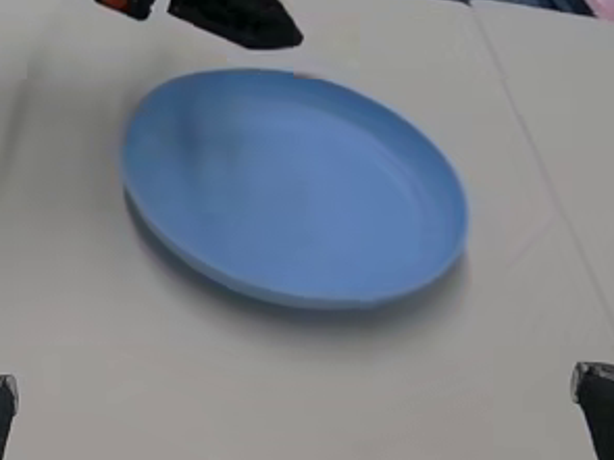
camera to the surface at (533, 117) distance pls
about 22.2 in

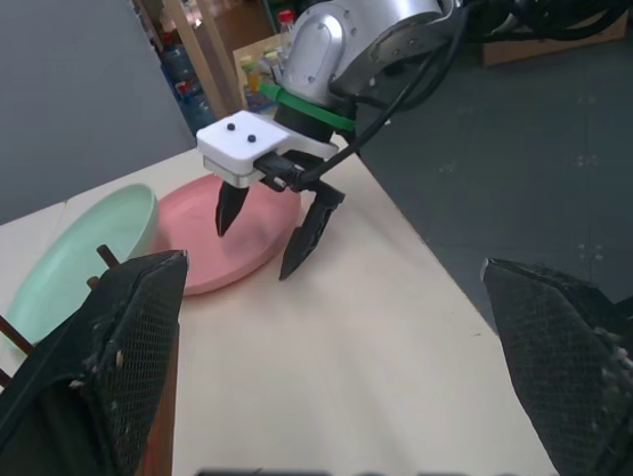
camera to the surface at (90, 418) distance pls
about 2.4 in

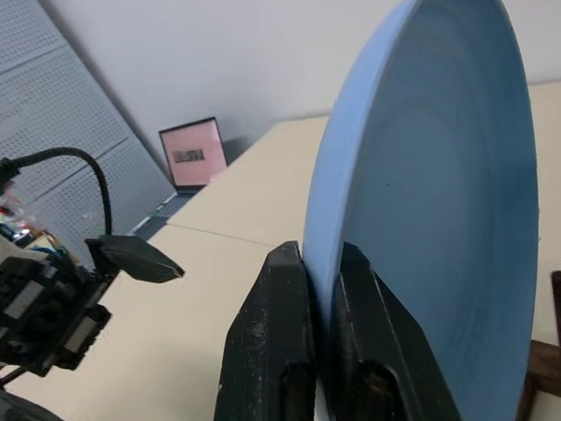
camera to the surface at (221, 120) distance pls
about 38.0 in

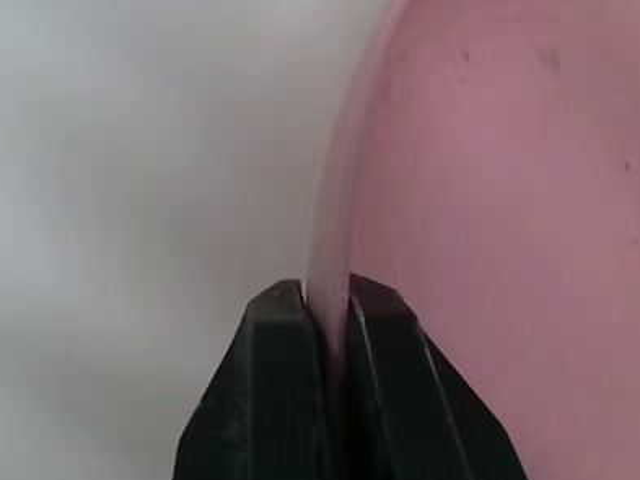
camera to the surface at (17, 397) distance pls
about 5.1 in

